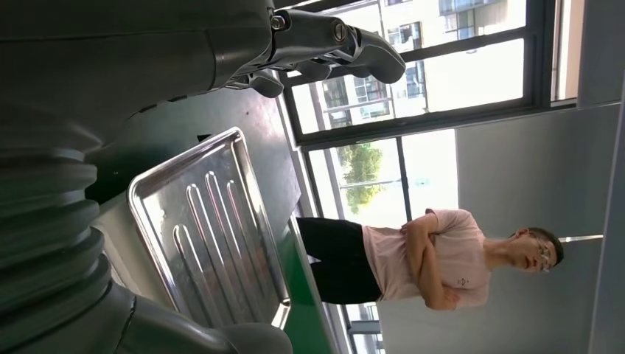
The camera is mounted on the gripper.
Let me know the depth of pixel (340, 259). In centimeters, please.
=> about 159.9 centimeters
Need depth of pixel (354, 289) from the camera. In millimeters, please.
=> about 1565 millimeters
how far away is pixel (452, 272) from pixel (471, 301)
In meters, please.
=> about 0.165 meters
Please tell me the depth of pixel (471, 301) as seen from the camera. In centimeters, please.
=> about 145.0 centimeters
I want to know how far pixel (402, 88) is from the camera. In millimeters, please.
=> about 3055 millimeters
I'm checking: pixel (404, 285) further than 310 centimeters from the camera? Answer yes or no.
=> no
